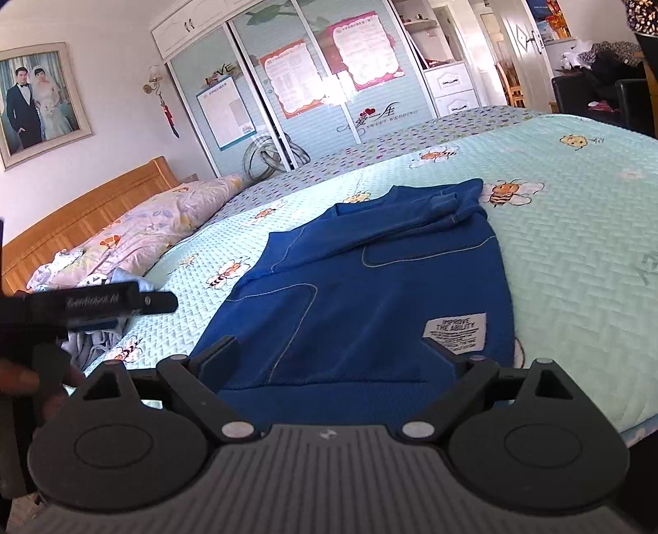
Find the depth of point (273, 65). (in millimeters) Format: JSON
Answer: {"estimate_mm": 2169}
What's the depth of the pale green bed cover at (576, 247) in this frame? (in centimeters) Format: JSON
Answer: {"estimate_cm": 26.3}
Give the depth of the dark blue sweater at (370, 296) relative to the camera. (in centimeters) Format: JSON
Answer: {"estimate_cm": 35.1}
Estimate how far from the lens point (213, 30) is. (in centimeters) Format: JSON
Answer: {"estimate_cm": 200.1}
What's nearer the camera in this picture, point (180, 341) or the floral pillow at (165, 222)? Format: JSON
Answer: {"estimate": "point (180, 341)"}
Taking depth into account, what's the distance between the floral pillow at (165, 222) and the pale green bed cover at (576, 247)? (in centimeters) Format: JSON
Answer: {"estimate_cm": 141.5}
